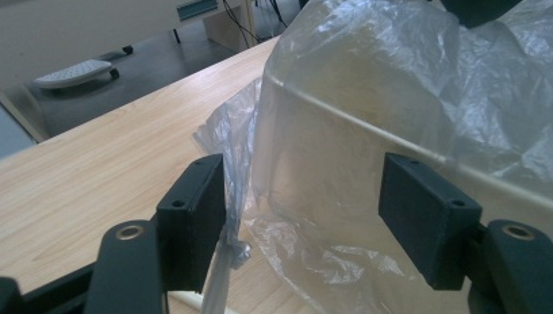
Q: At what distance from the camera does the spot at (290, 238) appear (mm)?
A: It's roughly 214 millimetres from the lens.
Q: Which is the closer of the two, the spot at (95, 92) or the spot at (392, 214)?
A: The nearer one is the spot at (392, 214).
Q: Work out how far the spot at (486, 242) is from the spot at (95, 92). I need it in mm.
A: Close to 1937 millimetres.
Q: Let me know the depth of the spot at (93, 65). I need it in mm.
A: The spot at (93, 65) sits about 1669 millimetres away.
